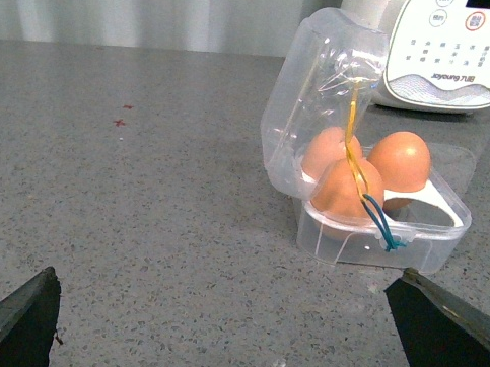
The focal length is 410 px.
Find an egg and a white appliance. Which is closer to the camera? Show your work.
Egg: pixel (399, 156), depth ≈ 27.5 cm
White appliance: pixel (442, 3), depth ≈ 42.2 cm
Compare the depths: 27.5 < 42.2
Closer to the camera: egg
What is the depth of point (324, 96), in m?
0.207
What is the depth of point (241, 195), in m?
0.323
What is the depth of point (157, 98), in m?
0.503
